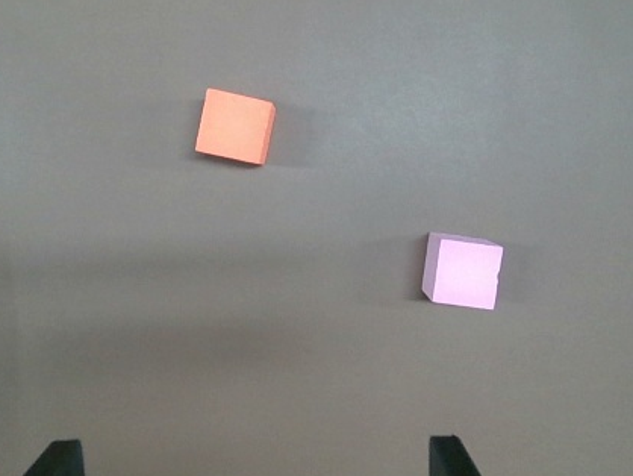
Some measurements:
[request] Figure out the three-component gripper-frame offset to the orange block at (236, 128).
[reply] left 4.2 cm; up 11.0 cm; forward 39.8 cm
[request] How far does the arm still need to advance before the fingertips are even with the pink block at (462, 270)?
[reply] 39.0 cm
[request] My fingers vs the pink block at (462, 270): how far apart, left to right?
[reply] right 17.1 cm
